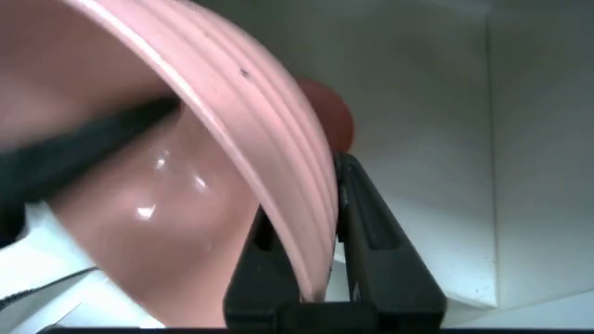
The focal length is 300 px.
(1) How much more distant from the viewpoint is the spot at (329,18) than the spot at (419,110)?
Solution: Approx. 10.3 cm
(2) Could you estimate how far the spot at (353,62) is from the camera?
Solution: Approx. 40.8 cm
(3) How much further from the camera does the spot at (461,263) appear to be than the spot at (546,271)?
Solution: Approx. 6.2 cm
